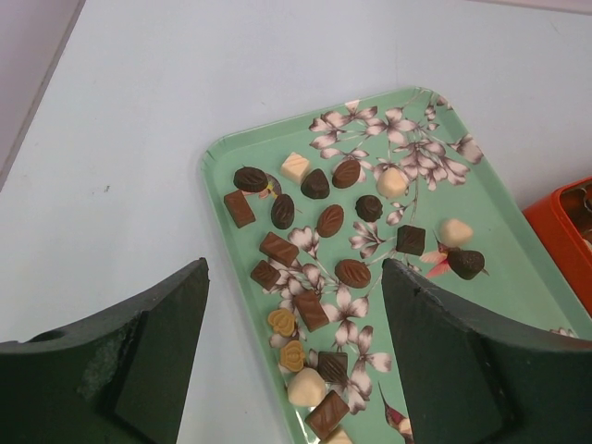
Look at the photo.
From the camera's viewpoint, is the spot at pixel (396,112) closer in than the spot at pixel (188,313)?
No

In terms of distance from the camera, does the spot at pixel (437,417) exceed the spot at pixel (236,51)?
No

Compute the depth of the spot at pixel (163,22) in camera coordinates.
0.474 m

